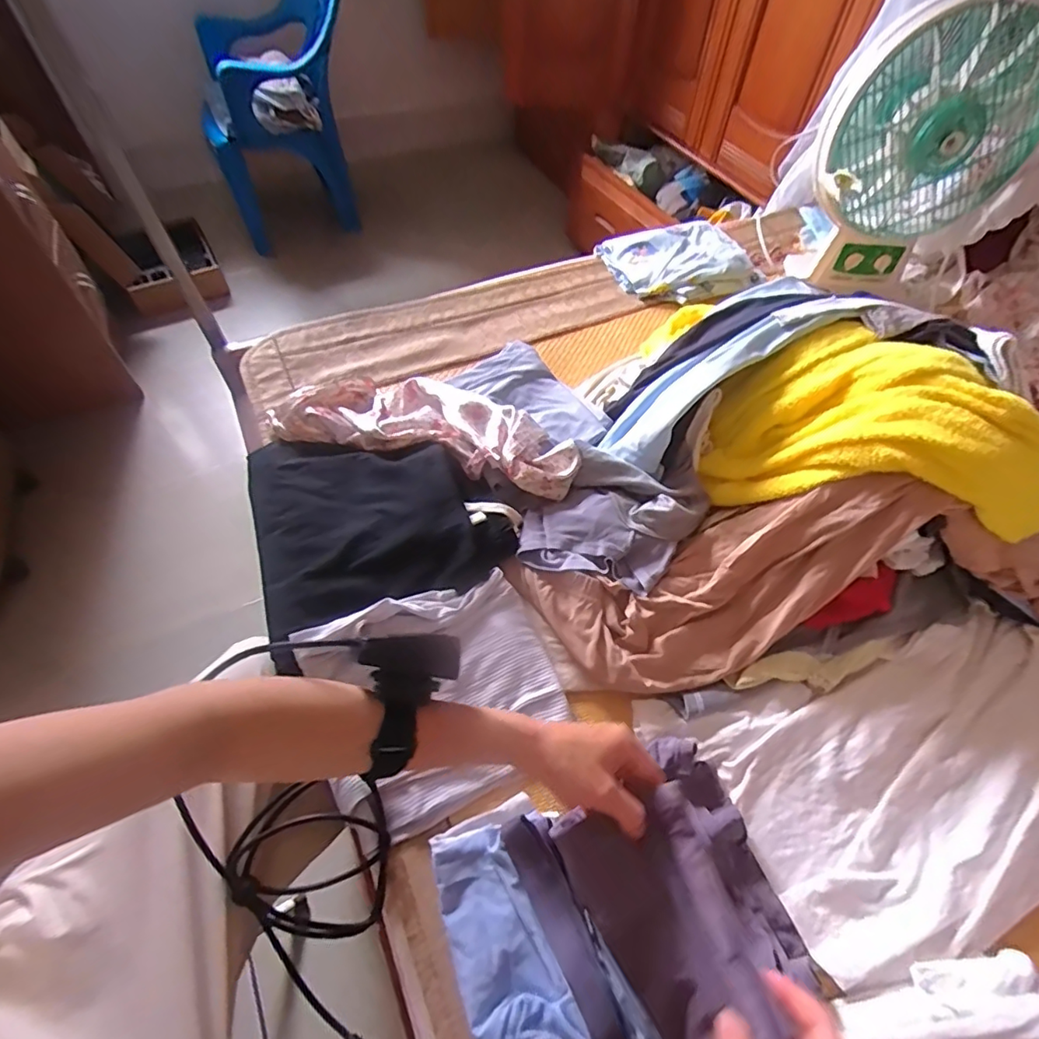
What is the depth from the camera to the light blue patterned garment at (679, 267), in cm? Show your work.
Edges: (594, 249), (763, 278)
Physical span parallel to the image plane ≈ 30.9 cm
Span in pixels = √((763 − 594)² + (278 − 249)²) = 171 px
Focal length ≈ 540 px
Depth = focal length × physical span / span in pixels = 540 × 30.9 / 171 = 97.6 cm
